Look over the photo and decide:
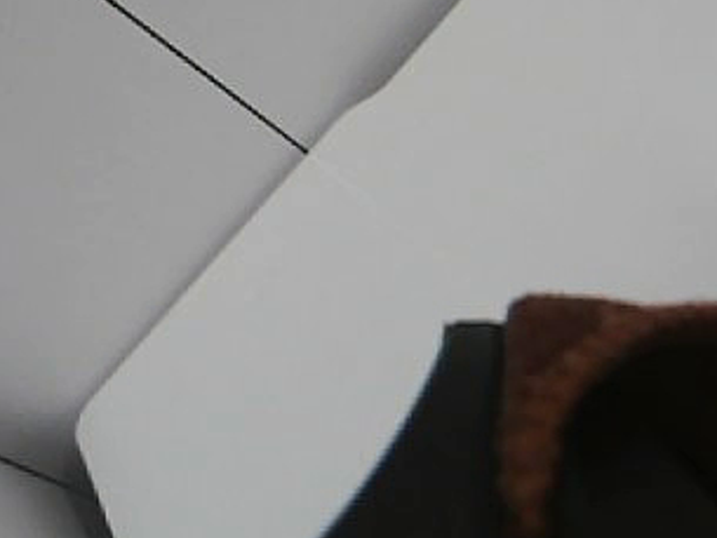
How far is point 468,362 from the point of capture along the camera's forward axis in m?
0.11

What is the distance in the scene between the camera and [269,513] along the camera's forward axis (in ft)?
3.15

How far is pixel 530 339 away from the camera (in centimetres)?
11.1

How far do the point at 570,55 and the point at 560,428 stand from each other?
916 mm

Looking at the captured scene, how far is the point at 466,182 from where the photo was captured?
98.5 centimetres

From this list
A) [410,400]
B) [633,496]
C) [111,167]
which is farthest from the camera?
[111,167]

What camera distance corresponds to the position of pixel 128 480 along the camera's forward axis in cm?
110.5

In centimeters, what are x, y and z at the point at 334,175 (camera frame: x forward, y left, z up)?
(112.0, 2.3, 8.9)

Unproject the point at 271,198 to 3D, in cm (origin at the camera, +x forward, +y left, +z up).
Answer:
(115.8, 8.5, 6.9)

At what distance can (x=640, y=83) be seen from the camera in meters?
0.90

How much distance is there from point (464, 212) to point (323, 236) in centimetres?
16.6

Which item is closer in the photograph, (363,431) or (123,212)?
(363,431)

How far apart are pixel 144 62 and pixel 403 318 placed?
310mm

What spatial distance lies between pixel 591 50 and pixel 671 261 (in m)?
0.24

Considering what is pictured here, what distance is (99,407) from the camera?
1194 mm

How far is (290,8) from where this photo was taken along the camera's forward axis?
104.1cm

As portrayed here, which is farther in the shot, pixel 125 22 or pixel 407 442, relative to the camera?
pixel 125 22

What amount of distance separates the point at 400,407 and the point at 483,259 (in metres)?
0.13

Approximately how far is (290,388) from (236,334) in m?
0.11

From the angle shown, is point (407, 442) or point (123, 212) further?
point (123, 212)

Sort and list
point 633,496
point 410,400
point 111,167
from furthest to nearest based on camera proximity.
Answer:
point 111,167 > point 410,400 > point 633,496

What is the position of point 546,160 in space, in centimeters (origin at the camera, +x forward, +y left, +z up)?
(93.2, -15.2, 8.6)

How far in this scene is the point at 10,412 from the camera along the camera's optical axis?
1145 mm
